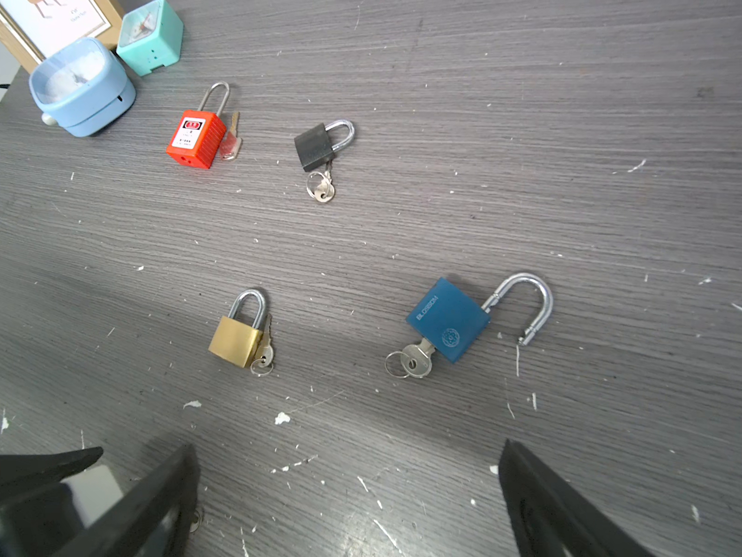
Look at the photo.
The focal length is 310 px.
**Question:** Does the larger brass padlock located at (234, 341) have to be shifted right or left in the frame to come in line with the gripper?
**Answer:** right

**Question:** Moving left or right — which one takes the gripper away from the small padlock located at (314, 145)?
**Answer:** right

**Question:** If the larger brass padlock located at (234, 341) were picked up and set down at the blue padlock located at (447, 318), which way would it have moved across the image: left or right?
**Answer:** right

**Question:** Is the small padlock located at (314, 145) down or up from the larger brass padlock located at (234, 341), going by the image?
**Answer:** up

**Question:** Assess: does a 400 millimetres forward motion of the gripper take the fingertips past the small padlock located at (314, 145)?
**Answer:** yes

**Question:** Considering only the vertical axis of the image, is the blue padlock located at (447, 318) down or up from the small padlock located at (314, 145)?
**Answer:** down

